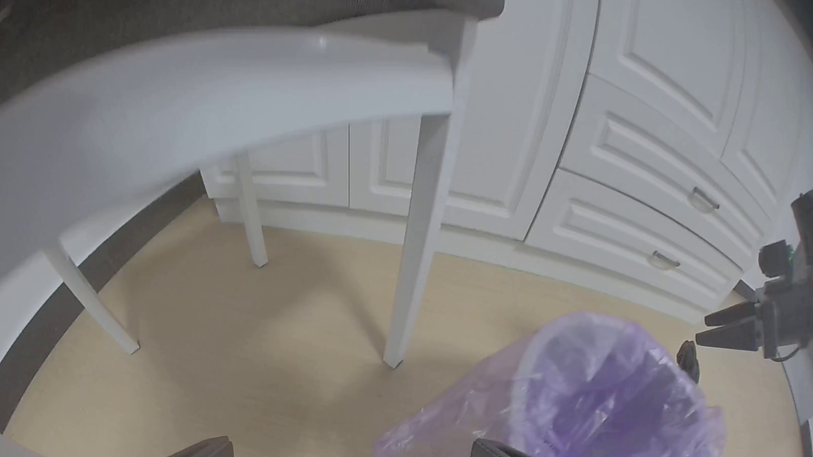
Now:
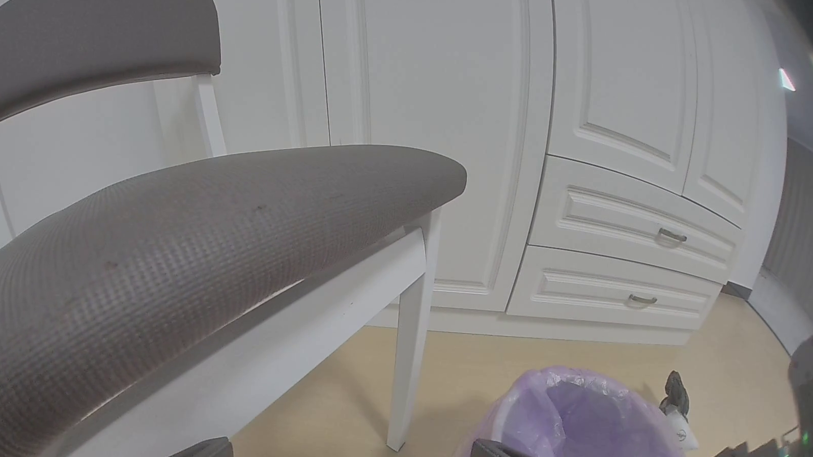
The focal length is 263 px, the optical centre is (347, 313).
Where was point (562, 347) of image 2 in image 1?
[577, 292]
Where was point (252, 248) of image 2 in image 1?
moved
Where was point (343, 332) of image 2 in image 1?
[339, 109]
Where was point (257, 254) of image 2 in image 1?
moved
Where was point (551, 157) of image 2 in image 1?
[591, 76]
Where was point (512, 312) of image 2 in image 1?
[532, 242]
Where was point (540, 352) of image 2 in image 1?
[554, 293]
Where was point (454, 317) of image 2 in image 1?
[468, 239]
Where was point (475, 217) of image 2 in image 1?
[503, 126]
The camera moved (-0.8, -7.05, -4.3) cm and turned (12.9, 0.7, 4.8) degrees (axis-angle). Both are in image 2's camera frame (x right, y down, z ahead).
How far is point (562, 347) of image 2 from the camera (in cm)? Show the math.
Same point in image 1: (577, 292)
Lens distortion: too large to triangulate
Depth ~ 58.1 cm
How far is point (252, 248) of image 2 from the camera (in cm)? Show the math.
Same point in image 1: it moved, so can't triangulate
Depth ~ 6.1 cm
